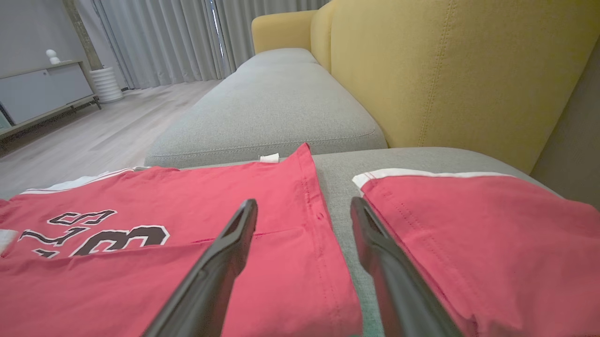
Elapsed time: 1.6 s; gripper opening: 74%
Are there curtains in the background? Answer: Yes, gray curtains.
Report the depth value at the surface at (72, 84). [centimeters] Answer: 209.7
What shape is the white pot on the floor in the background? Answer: It is roughly cylindrical, with ridges around its side.
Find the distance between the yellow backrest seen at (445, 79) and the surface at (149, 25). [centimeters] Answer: 386.3
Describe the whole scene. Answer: Red clothing with white trim is spread out on a gray and yellow sofa, with two dark gripper fingers reaching in from the bottom of the view. Behind the sofa are gray curtains, a light floor, a low cabinet and a white pot.
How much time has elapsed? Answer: The elapsed time is 1.6 s.
